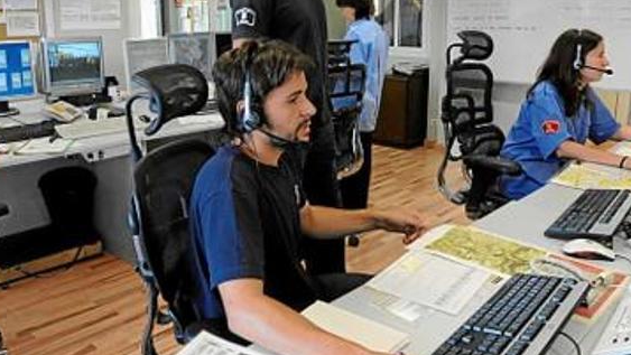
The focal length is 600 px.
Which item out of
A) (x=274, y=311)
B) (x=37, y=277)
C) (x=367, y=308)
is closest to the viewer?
(x=274, y=311)

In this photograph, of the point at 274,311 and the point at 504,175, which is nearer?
the point at 274,311

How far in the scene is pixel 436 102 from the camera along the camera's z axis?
612 cm

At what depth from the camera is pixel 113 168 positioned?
3.30 m

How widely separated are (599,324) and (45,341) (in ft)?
7.00

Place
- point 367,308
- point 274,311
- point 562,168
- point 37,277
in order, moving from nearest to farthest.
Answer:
point 274,311 < point 367,308 < point 562,168 < point 37,277

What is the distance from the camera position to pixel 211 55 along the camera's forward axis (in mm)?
3952

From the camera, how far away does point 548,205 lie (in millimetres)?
1883

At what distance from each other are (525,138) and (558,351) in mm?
1617

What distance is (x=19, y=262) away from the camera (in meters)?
3.09

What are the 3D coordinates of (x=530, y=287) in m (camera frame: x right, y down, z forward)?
(0.41, 0.21, 1.20)

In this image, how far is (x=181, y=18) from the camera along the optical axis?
631cm

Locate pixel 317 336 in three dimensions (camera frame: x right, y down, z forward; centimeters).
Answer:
(0, 25, 96)

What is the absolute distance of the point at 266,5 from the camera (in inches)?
71.5

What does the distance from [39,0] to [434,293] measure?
462 centimetres

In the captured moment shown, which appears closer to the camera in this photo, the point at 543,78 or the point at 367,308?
the point at 367,308

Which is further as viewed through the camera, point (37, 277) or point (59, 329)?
point (37, 277)

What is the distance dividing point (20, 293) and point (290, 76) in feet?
7.58

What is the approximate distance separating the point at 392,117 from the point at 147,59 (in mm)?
3059

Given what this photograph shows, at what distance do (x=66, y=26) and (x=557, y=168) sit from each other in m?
4.14

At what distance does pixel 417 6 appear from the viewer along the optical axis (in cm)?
609

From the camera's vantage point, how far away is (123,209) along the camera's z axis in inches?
130

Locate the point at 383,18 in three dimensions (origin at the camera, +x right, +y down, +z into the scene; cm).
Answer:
(72, -169, 641)
